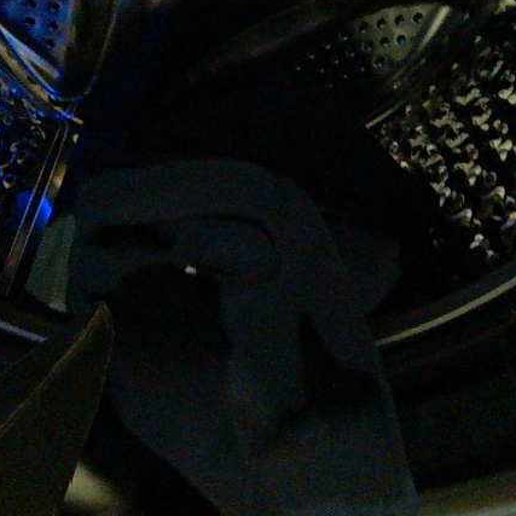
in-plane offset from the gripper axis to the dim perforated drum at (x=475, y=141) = 0.189 meters right, 0.076 meters down
